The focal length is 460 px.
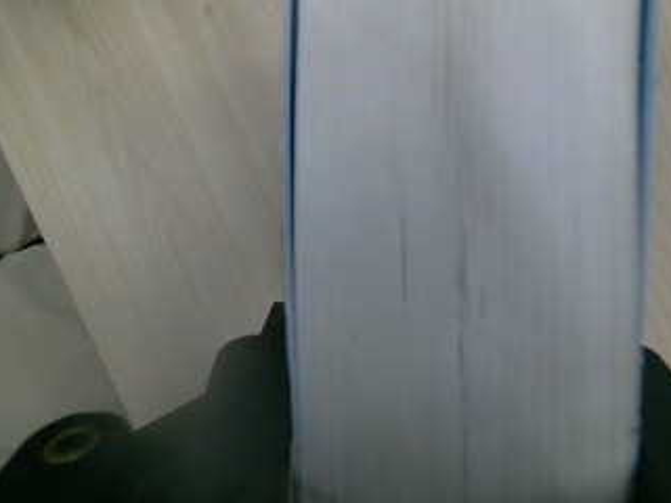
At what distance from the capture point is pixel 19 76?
0.961 ft

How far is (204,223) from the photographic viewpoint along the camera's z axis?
0.963 feet

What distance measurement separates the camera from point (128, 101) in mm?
291

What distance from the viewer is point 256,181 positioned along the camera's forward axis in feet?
0.95

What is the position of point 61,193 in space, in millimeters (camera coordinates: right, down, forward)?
(-169, -36, 295)

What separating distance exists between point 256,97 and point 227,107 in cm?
1.9

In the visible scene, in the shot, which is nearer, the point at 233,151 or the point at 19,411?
the point at 233,151

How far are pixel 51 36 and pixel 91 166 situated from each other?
8.2cm

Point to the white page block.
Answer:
[462, 242]

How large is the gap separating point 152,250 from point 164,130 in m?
0.07

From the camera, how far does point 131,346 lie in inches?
11.73

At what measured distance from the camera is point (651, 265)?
282 millimetres

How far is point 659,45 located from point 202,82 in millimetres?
292

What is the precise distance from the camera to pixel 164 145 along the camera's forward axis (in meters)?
0.29

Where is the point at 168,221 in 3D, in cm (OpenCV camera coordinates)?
(-10.4, -1.9, 29.4)

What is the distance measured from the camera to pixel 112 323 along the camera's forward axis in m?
0.30

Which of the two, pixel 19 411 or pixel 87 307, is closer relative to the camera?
pixel 87 307
